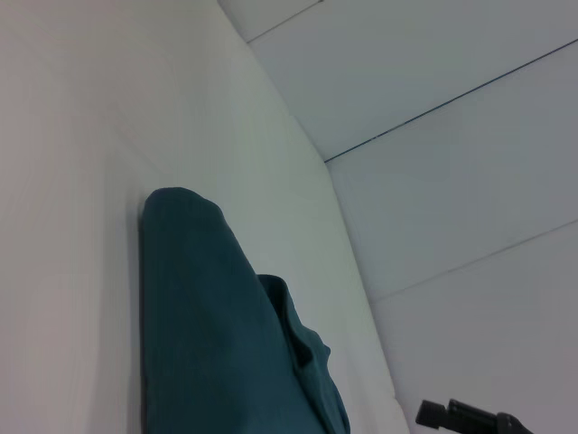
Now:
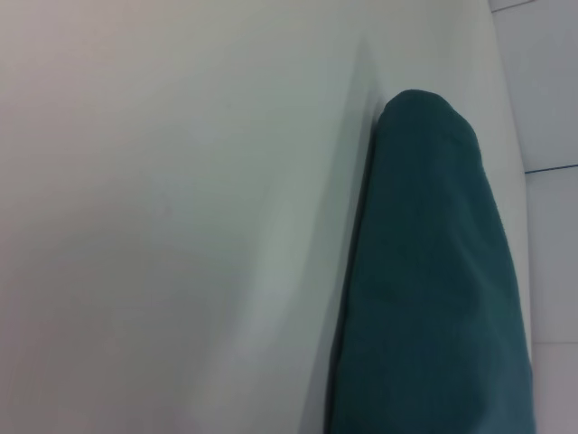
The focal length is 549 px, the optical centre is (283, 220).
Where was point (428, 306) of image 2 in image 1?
[197, 353]
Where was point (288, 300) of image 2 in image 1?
[90, 394]
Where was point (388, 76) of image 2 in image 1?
[143, 172]
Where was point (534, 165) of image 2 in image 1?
[329, 153]
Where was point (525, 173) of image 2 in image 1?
[325, 162]
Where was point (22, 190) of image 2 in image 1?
out of view
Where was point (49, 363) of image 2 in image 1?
out of view
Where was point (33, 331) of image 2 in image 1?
out of view
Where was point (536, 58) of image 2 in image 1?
[297, 71]
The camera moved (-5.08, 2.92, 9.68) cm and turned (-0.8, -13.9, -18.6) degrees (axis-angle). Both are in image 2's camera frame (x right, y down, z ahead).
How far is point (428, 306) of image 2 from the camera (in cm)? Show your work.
In image 1: (197, 353)
Lens distortion: small
Corrected for the turn = (197, 353) rotated by (0.8, 13.9, 18.6) degrees = (293, 330)
Disparity in x = 293 - 428 = -135 px
Pixels from centre = 293 - 283 = 10 px
Depth = (focal length · move right - pixels from centre · move ahead) / disparity = (549 · (-5.08) - 10 · 9.68) / (-135) = (-2788.92 - 96.8) / (-135) = -2885.72 / (-135) = 21.4 cm
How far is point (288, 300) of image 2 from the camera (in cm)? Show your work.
In image 1: (90, 394)
Lens distortion: small
Corrected for the turn = (90, 394) rotated by (0.8, 13.9, 18.6) degrees = (188, 330)
Disparity in x = 188 - 288 = -100 px
Pixels from centre = 188 - 283 = -95 px
Depth = (focal length · move right - pixels from centre · move ahead) / disparity = (549 · (-5.08) - (-95) · 9.68) / (-100) = (-2788.92 - (-919.6)) / (-100) = -1869.32 / (-100) = 18.7 cm
